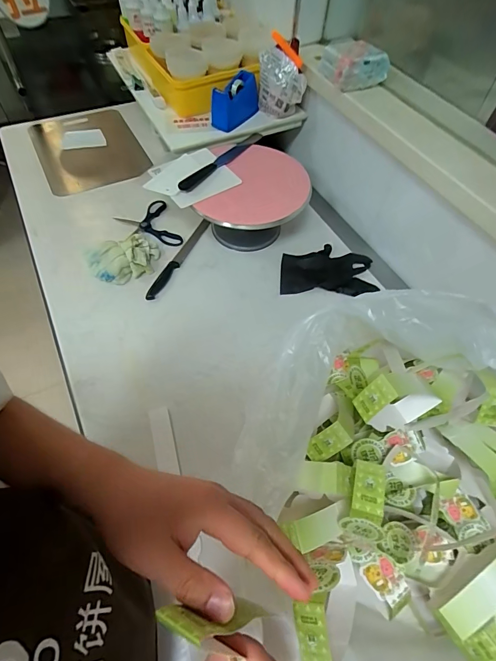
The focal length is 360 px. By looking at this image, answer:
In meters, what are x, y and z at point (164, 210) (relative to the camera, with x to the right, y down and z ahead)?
(-0.223, -0.323, 0.969)

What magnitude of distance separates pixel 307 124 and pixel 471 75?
0.497 m

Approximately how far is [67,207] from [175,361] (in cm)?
60.7

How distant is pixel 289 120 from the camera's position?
3.170 feet

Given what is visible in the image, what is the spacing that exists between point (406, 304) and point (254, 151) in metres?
0.585

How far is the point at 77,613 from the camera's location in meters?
0.292

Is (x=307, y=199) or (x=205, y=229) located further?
(x=205, y=229)

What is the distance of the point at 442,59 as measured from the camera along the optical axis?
100.8cm

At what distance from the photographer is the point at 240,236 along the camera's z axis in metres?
0.897

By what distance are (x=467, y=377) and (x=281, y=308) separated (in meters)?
0.384

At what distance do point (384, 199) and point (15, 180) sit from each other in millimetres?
1035

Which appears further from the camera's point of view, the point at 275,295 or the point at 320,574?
the point at 275,295

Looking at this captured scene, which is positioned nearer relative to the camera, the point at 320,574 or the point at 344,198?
the point at 320,574

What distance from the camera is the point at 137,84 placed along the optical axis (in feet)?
3.362

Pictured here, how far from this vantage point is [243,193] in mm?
821

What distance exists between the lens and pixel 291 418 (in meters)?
0.446

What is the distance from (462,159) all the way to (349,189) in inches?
12.67

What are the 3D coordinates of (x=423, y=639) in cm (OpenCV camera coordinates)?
(24.2, 42.7, 49.9)

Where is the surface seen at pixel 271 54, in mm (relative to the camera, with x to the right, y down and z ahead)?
(58, -679, 888)

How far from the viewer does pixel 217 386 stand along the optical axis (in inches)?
28.43

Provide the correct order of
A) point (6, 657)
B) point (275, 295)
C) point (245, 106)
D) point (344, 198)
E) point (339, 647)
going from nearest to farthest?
point (6, 657)
point (339, 647)
point (275, 295)
point (245, 106)
point (344, 198)

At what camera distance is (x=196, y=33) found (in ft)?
3.042

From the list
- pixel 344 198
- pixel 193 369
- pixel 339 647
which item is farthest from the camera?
pixel 344 198
